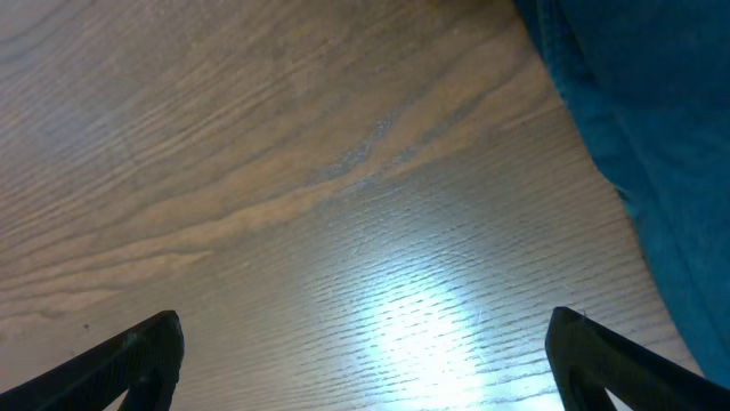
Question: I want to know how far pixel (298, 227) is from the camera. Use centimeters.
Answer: Pixel (298, 227) is at a depth of 25.1 centimeters.

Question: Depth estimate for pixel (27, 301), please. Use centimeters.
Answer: Pixel (27, 301) is at a depth of 33.9 centimeters.

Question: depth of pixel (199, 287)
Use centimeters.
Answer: From where the picture was taken, pixel (199, 287) is about 28.4 centimeters away.

